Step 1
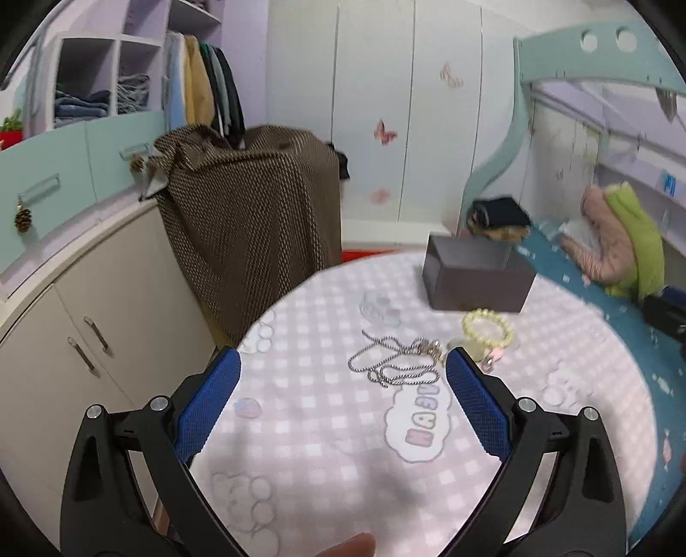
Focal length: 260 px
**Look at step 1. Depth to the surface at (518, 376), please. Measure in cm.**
The distance between the camera and the surface at (518, 376) comes out to 22.6 cm.

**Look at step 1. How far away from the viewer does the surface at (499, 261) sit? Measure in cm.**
From the lens, the surface at (499, 261) is about 35.6 cm away.

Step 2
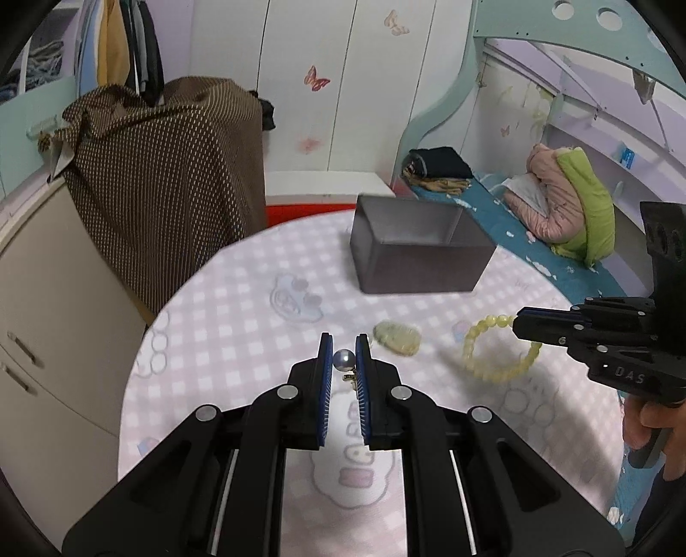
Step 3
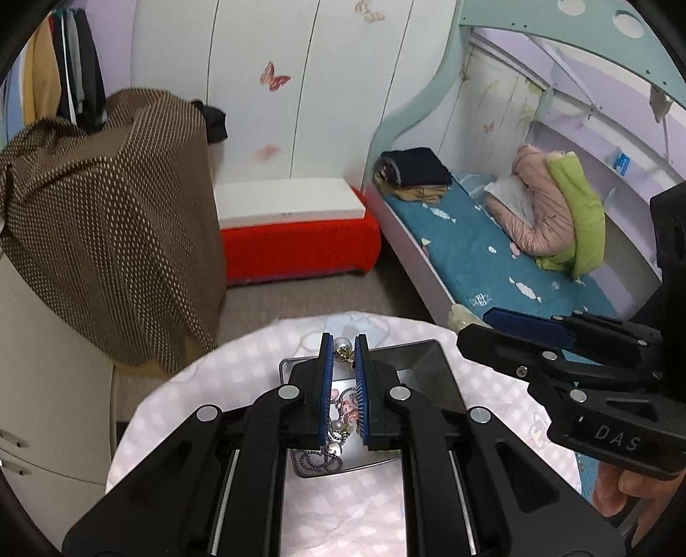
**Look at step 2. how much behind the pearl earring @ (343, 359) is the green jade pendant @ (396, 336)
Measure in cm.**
The camera's distance to the green jade pendant @ (396, 336) is greater than its distance to the pearl earring @ (343, 359) by 10.8 cm.

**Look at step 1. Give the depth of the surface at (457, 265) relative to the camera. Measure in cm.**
The distance from the camera to the surface at (457, 265) is 28.9 cm.

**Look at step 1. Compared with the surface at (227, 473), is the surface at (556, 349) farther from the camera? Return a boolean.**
True

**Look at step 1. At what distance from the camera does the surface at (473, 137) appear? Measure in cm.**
The distance between the lens and the surface at (473, 137) is 119.2 cm.

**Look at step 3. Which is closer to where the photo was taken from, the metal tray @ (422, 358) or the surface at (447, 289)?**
For the metal tray @ (422, 358) versus the surface at (447, 289), closer to the camera is the metal tray @ (422, 358).

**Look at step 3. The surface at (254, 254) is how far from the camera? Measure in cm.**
From the lens, the surface at (254, 254) is about 102.0 cm away.

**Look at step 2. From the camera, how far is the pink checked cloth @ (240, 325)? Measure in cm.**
The camera is separated from the pink checked cloth @ (240, 325) by 22.3 cm.

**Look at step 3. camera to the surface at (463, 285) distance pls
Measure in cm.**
The depth of the surface at (463, 285) is 81.0 cm.

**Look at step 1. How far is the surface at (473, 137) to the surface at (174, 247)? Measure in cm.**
A straight line from the surface at (473, 137) to the surface at (174, 247) would be 151.3 cm long.

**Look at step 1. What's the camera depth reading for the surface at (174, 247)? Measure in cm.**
From where the picture was taken, the surface at (174, 247) is about 73.5 cm away.

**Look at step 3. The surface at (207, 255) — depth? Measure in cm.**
The camera is separated from the surface at (207, 255) by 74.2 cm.

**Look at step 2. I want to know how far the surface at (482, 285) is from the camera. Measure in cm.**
In camera coordinates, the surface at (482, 285) has a depth of 30.6 cm.

